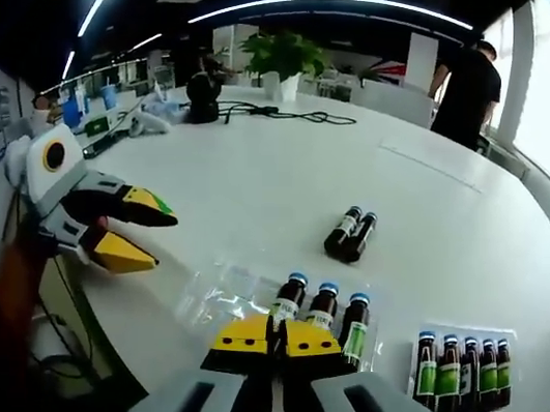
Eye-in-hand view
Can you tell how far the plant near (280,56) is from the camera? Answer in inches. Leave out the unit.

26.4

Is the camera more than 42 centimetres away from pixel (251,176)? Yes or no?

No.

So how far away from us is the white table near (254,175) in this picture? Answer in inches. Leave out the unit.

12.0

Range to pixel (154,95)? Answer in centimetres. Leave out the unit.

56.5

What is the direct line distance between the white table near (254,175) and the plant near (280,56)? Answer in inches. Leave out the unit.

24.8

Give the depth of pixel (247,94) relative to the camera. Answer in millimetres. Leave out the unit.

930

